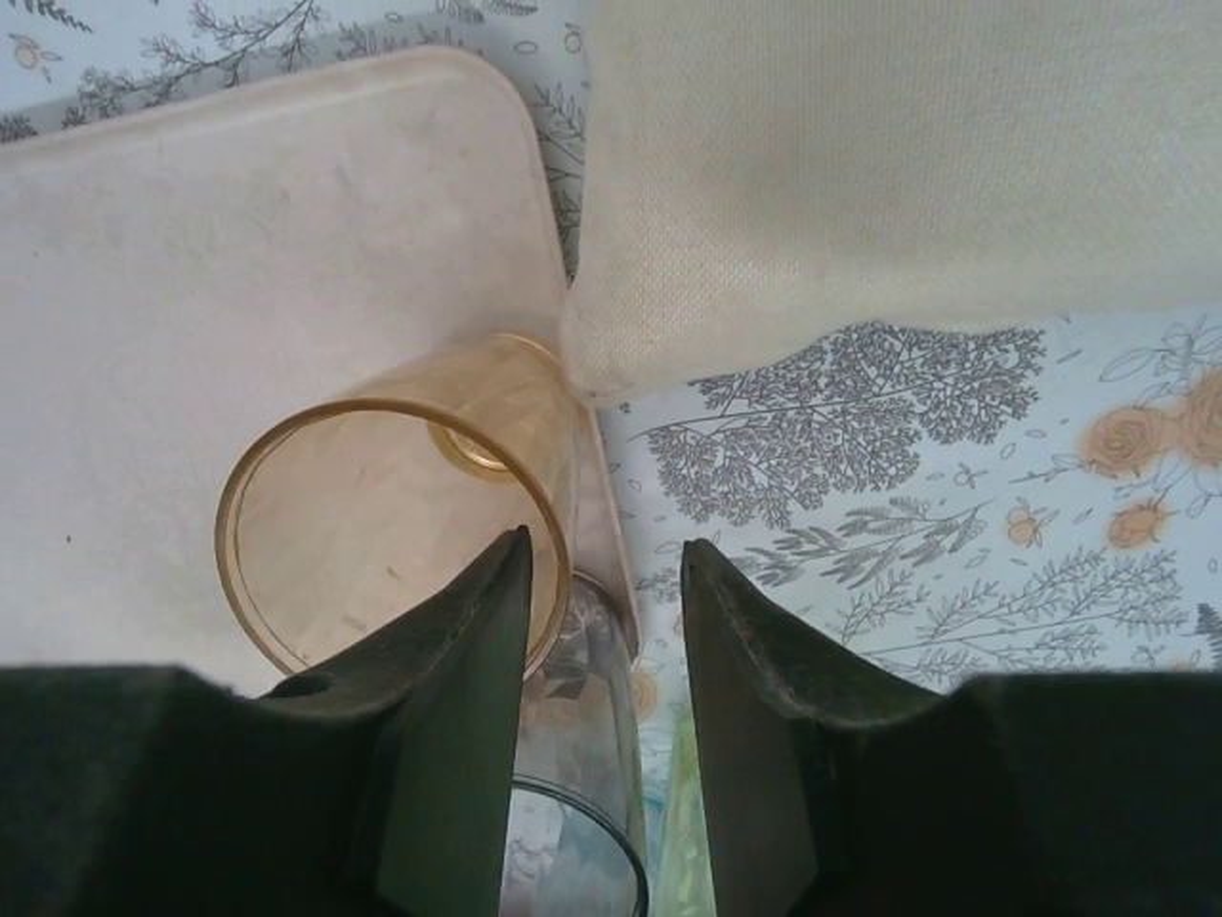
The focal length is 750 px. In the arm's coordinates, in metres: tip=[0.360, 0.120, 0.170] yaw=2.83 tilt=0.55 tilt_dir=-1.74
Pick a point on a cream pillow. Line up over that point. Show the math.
Cream pillow: at (812, 167)
Spot straight below the gripper: (647, 377)
Offset right in the image ≈ 0.042 m
Offset up in the image ≈ 0.073 m
Image right, in the arm's axes = (cos(yaw), sin(yaw)) = (cos(2.83), sin(2.83)) = (-0.952, 0.307)
Image up, in the arm's axes = (-sin(yaw), cos(yaw)) = (-0.307, -0.952)
Move = offset right × image right + offset up × image up = 0.042 × (-0.952, 0.307) + 0.073 × (-0.307, -0.952) = (-0.062, -0.057) m
Goal = tip + move = (0.360, 0.120) + (-0.062, -0.057) = (0.298, 0.063) m
Length of the move = √((-0.062)² + (-0.057)²) = 0.084 m
Lined up before the move (within 0.02 m)? 0.084 ≥ 0.02, so no
